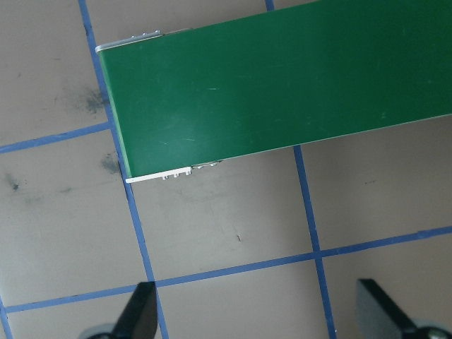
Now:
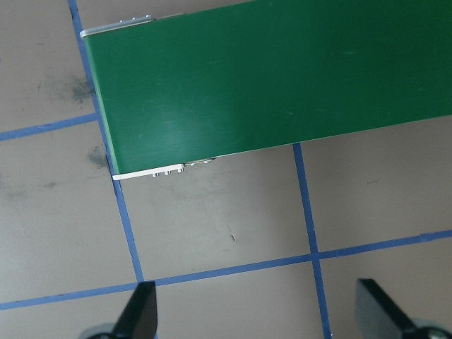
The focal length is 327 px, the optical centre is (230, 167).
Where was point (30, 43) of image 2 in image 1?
[48, 58]
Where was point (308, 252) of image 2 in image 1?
[311, 250]
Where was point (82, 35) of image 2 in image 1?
[97, 50]
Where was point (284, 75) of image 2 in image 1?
[284, 82]
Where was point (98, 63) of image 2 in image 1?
[112, 75]
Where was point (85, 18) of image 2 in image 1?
[98, 34]
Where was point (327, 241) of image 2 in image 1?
[328, 240]
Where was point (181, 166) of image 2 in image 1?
[189, 169]
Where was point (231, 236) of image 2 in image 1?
[237, 236]
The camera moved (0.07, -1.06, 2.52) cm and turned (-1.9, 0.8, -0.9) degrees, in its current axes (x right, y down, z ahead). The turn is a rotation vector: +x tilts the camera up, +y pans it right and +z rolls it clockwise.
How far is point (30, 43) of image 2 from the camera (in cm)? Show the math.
Match in image 1: (48, 58)
Lens distortion: small
With the camera's turn undone = (48, 58) rotated by (1.9, -0.8, 0.9) degrees = (42, 42)
Parallax in x = 42 − 30 = 12 px
Pixels from centre = 42 − 230 = -188 px
Depth = (focal length × move right − pixels from centre × move ahead) / parallax = (327 × 0.07 − (-188) × 2.52) / 12 = (22.89 − (-473.76)) / 12 = 496.65 / 12 = 41.4 cm
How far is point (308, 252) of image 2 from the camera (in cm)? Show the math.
Match in image 1: (311, 250)
Lens distortion: small
With the camera's turn undone = (311, 250) rotated by (1.9, -0.8, 0.9) degrees = (304, 240)
Parallax in y = 240 − 252 = -12 px
Pixels from centre = 240 − 167 = 73 px
Depth = (focal length × move down − pixels from centre × move ahead) / parallax = (327 × (-1.06) − 73 × 2.52) / (-12) = (-346.62 − 183.96) / (-12) = -530.58 / (-12) = 44.2 cm
